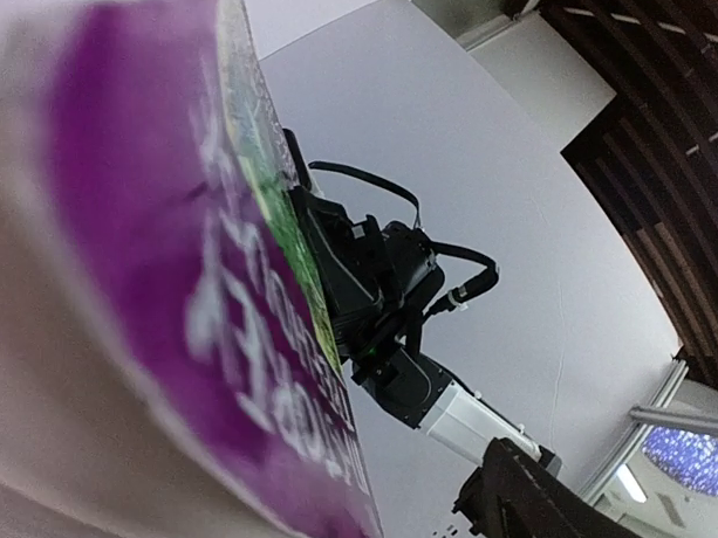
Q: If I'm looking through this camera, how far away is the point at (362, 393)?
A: 60.9 cm
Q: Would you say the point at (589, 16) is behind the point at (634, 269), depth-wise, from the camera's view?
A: yes
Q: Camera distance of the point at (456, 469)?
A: 60.6 cm
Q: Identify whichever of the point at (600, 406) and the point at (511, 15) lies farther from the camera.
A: the point at (511, 15)
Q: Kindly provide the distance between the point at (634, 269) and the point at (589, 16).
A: 150.5 cm
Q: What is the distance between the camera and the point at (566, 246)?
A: 69.8 cm
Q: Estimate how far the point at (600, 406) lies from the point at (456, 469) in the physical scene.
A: 32.0 cm
